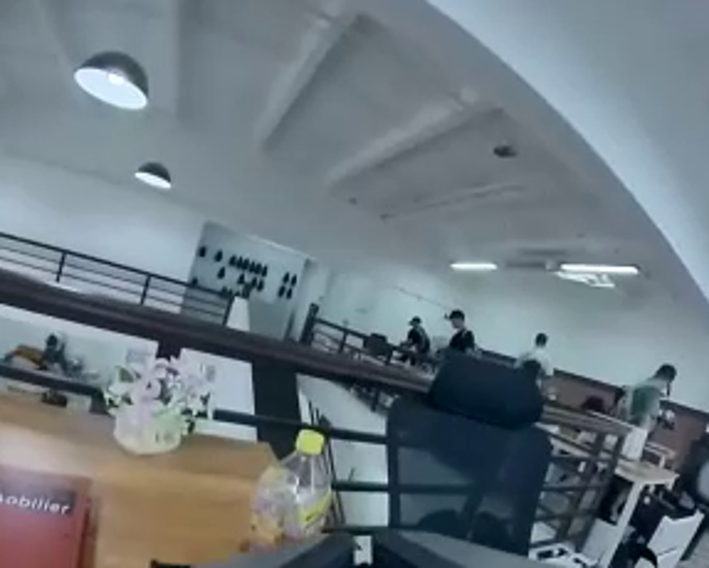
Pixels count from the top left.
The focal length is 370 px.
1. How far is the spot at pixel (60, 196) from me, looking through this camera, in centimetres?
That's 517.3 centimetres.
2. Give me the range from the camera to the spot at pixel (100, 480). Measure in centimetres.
Somewhere near 46.1 centimetres.
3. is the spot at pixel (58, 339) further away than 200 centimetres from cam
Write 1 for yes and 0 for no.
1
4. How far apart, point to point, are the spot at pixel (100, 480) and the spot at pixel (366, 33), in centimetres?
About 381.1 centimetres.
